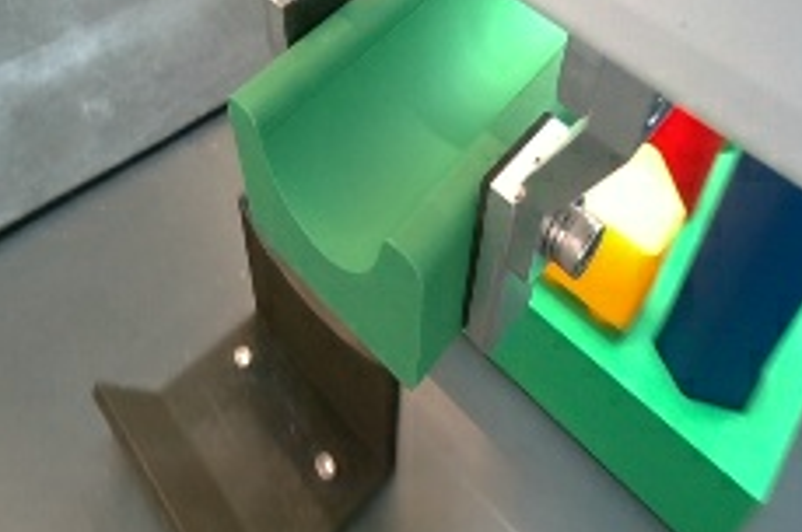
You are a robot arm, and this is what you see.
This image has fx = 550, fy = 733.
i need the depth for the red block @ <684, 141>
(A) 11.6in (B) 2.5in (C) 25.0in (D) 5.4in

A

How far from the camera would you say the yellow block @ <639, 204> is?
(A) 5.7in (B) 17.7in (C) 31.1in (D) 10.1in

D

